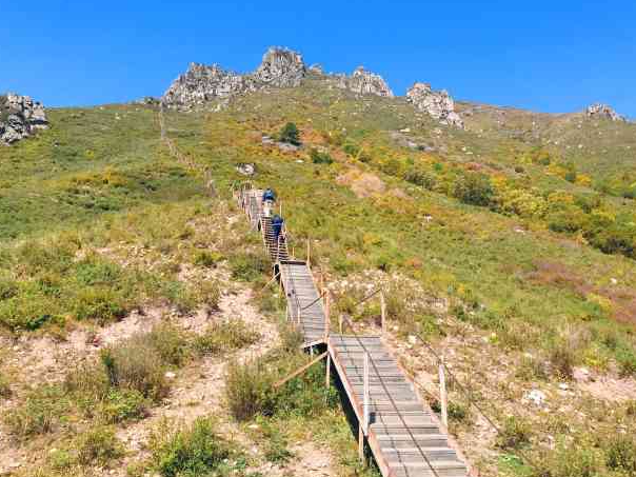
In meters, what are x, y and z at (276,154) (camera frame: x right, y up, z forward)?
(-5.04, 10.27, 52.48)

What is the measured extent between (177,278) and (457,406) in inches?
408

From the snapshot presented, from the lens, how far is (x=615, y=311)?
21117 millimetres

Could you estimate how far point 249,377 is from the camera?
981cm

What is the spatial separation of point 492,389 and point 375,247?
1123 centimetres

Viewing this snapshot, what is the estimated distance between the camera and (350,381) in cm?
956

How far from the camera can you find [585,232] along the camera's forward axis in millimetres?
38059

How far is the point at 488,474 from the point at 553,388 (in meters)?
4.73

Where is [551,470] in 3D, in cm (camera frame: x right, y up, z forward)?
(427, -424, 778)

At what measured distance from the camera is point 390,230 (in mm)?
30780

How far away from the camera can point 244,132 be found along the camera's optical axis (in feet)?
210

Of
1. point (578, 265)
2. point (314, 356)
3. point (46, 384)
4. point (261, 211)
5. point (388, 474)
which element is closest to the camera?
point (388, 474)

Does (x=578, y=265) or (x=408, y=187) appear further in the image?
(x=408, y=187)

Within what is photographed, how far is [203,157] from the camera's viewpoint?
4617 cm

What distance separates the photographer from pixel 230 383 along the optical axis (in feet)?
32.2

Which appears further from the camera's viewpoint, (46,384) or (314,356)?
(314,356)

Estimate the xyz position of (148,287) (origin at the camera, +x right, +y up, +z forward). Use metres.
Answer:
(-5.57, -1.63, 14.31)

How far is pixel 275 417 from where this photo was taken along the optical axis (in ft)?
31.3

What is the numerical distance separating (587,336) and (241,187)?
26.0 meters

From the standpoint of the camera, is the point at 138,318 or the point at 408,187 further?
the point at 408,187

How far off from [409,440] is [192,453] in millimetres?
3955

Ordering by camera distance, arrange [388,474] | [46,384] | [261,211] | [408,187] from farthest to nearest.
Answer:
[408,187], [261,211], [46,384], [388,474]

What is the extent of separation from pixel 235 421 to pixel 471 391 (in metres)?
6.07
